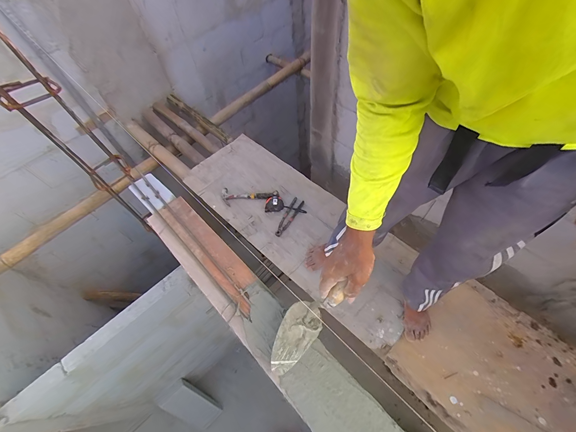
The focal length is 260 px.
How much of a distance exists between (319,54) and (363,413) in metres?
1.114

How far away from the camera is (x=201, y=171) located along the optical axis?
1384 millimetres

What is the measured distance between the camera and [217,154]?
1434 mm

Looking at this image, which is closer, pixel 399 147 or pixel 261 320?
pixel 399 147

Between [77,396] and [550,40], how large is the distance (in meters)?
1.905

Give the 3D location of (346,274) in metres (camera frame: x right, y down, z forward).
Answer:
(0.091, 0.093, 0.412)

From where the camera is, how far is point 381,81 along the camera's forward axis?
0.282 m

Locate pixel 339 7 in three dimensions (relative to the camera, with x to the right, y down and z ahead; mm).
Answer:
(171, -697, 876)

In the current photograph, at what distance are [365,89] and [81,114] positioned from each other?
5.905 ft

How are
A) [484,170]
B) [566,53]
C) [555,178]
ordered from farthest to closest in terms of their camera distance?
[484,170]
[555,178]
[566,53]

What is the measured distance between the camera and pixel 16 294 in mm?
1811

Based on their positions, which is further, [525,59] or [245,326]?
[245,326]

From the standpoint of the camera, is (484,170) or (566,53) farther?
(484,170)

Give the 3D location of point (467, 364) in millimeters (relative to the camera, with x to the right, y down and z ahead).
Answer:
(605, 500, 883)

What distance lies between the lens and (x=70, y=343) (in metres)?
2.047

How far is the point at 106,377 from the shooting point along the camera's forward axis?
1328mm

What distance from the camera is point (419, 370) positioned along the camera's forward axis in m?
0.867

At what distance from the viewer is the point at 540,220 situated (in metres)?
0.463

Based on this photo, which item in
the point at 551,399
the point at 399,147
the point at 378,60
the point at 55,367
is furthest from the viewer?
the point at 55,367

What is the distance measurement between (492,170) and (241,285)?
1.711 feet

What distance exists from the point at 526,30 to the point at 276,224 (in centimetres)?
106.4

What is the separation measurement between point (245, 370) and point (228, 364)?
0.180 metres

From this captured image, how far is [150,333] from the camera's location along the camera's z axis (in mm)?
1360
